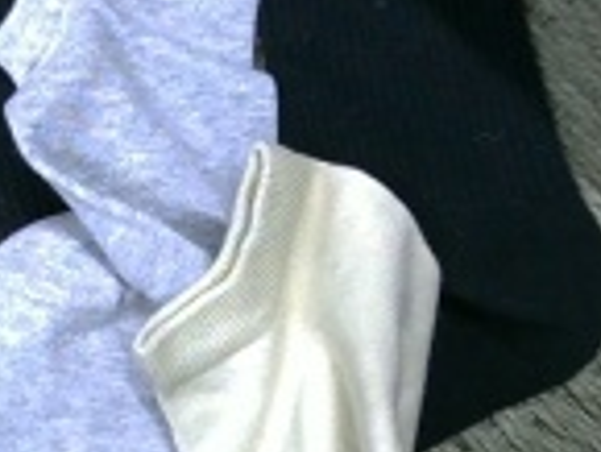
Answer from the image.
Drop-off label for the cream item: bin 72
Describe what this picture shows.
A blurry close-up shows a cream sock-like item with a ribbed cuff beside mottled pale grey-blue fabric and dark ribbed fabric, with a rough grey-brown textured surface at the right edge.
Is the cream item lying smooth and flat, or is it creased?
It is creased, with soft folds running down from its cuff.
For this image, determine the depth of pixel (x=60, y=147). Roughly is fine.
Maybe 22 centimeters.
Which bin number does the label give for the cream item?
The label gives bin 72.
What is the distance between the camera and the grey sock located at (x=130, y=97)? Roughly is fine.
23 centimeters or so.
